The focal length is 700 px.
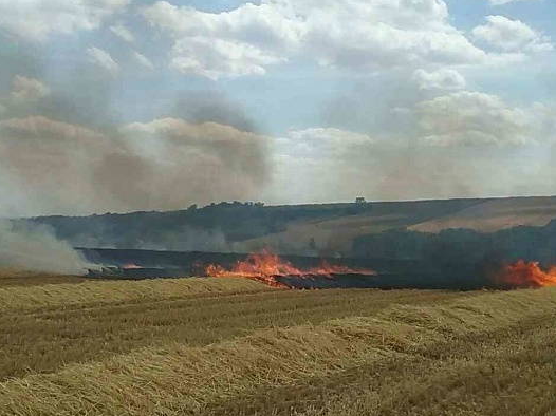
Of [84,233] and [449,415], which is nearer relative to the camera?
[449,415]

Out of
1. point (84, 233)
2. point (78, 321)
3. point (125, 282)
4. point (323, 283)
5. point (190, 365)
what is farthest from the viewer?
point (84, 233)

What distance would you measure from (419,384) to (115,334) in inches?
257

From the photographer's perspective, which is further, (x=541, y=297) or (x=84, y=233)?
(x=84, y=233)

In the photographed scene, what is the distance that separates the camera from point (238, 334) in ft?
44.9

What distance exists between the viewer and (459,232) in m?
43.2

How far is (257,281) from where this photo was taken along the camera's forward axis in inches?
1181

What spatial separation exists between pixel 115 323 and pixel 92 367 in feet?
22.0

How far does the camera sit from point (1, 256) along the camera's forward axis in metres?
34.2

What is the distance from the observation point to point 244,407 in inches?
305

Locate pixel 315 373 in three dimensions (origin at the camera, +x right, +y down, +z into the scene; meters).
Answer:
(0.52, 2.31, 9.69)

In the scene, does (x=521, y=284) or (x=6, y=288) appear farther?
(x=521, y=284)

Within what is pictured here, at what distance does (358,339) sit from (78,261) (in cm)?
2712

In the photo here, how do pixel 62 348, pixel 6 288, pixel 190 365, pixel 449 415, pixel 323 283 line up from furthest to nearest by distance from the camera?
1. pixel 323 283
2. pixel 6 288
3. pixel 62 348
4. pixel 190 365
5. pixel 449 415

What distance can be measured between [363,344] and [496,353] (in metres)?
2.30

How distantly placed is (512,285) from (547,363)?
21337 mm

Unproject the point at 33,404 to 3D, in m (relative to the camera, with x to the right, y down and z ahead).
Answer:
(-2.48, 2.00, 6.98)

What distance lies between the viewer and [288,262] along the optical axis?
3757cm

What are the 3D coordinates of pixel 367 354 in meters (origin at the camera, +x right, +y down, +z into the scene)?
(1.45, 2.38, 11.28)

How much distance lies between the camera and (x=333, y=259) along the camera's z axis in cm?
3806

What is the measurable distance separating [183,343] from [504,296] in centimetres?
1210

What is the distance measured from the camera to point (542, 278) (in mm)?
34385

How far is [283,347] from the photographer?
10442 mm
